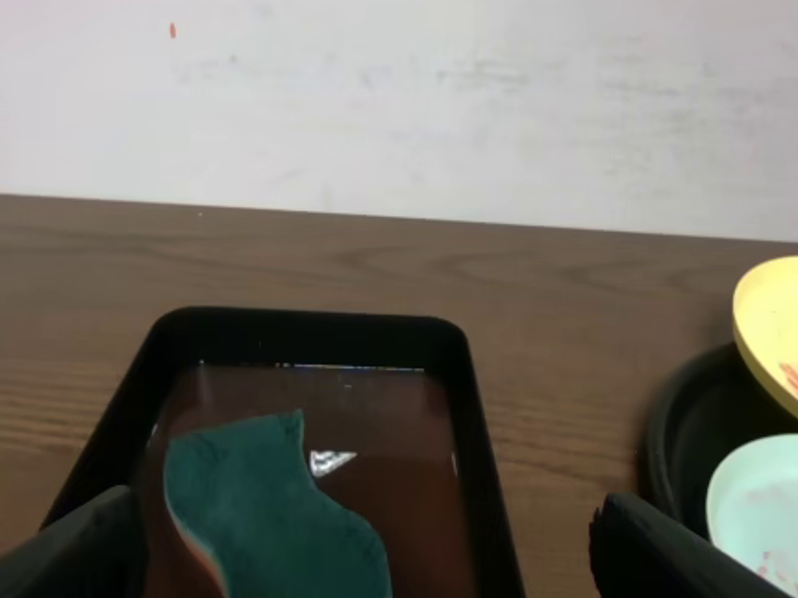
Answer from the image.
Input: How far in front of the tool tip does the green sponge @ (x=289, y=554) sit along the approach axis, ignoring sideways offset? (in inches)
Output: Looks like 4.0 inches.
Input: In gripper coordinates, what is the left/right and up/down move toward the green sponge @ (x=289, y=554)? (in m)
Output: The alignment correction needed for the green sponge @ (x=289, y=554) in the gripper frame is 0.032 meters left and 0.122 meters down.
